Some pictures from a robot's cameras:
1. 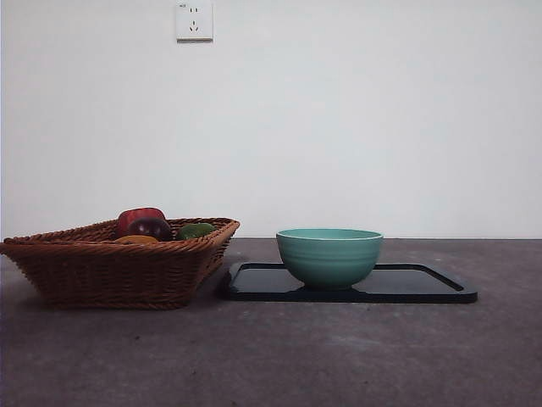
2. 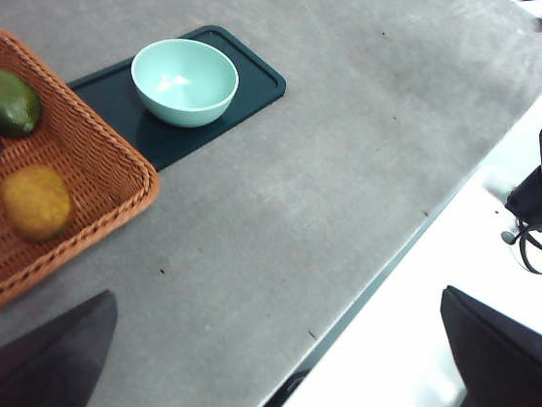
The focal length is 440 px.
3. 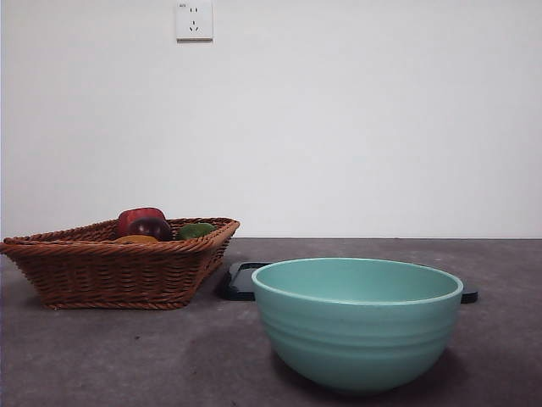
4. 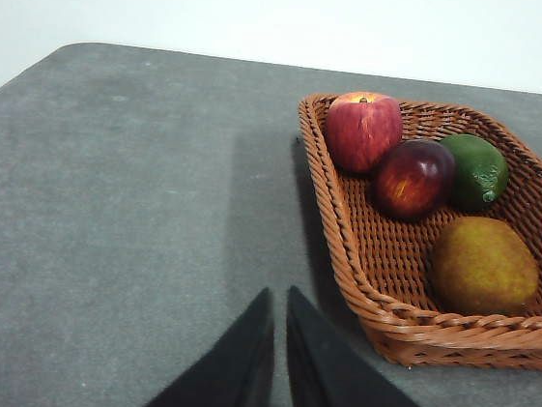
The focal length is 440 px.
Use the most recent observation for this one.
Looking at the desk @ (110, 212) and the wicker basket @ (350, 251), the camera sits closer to the wicker basket.
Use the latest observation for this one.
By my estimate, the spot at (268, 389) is 107 millimetres from the camera.
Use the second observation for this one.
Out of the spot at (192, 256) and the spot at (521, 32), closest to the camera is the spot at (192, 256).
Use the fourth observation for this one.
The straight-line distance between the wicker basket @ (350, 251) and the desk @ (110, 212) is 196 millimetres.
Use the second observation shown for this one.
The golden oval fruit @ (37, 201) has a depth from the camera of 391 millimetres.
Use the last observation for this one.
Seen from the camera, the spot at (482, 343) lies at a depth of 197 millimetres.
